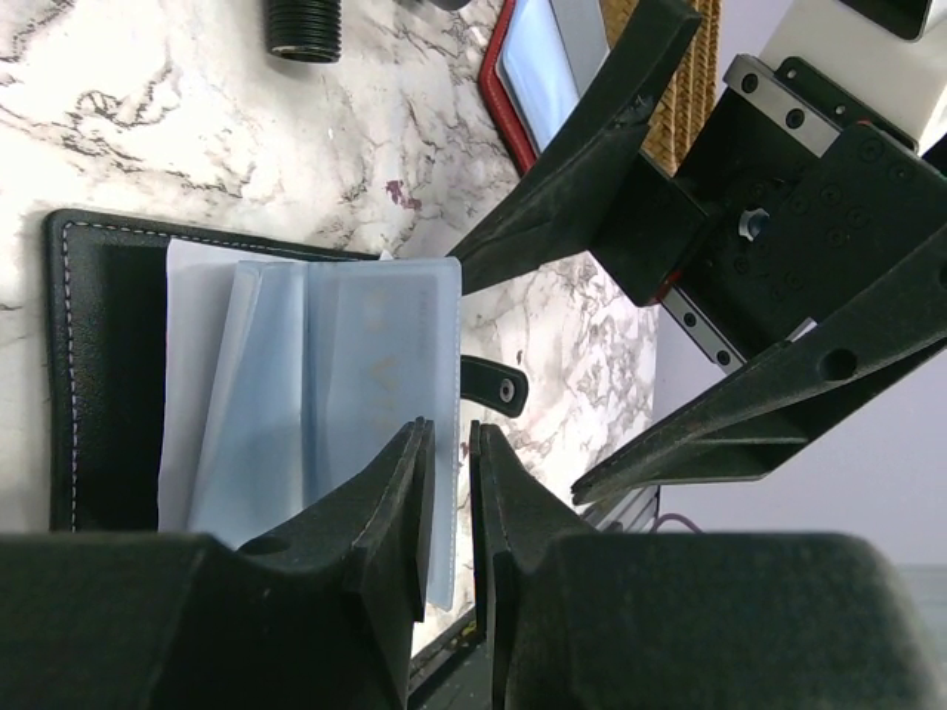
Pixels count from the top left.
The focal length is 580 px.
<question>Fingertips to the red wallet: how far? [inches]</question>
<answer>8.1 inches in a straight line.</answer>
